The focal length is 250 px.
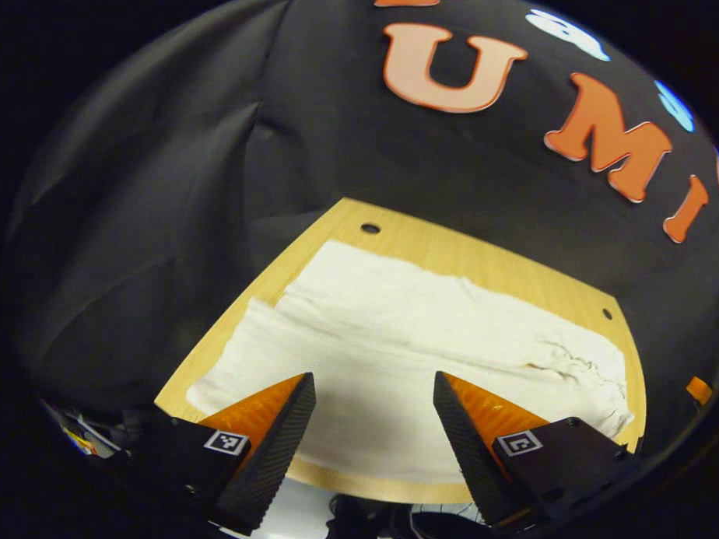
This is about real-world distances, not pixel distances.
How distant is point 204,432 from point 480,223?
78.9cm

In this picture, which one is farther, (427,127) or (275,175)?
(275,175)

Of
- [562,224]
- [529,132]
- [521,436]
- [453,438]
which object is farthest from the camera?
[562,224]

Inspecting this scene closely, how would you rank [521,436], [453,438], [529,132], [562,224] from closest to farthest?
1. [521,436]
2. [453,438]
3. [529,132]
4. [562,224]

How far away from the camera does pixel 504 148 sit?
47.7 cm

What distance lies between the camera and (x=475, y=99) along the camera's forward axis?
0.403 m

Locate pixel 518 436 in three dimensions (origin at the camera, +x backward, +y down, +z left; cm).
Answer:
(-5.8, 7.1, -5.9)

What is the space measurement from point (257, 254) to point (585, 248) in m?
1.136

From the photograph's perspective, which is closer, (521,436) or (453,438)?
(521,436)

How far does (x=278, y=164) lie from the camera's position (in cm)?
69.2

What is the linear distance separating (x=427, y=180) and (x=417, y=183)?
0.031 m

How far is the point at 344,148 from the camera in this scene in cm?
63.1

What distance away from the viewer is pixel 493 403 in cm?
9.5

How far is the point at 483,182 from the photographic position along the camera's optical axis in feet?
1.907

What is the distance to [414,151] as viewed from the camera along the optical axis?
1.911 feet

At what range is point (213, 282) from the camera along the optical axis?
2.309 ft

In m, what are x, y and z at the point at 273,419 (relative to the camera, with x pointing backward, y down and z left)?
(-0.089, 0.076, 0.040)

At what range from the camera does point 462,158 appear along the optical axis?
547 mm

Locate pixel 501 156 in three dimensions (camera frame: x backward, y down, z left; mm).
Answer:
(-498, -332, -355)

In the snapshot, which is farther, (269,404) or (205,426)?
(269,404)

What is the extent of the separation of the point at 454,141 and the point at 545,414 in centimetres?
70.1

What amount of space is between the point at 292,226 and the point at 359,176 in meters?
0.297

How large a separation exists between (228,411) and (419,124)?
0.680m
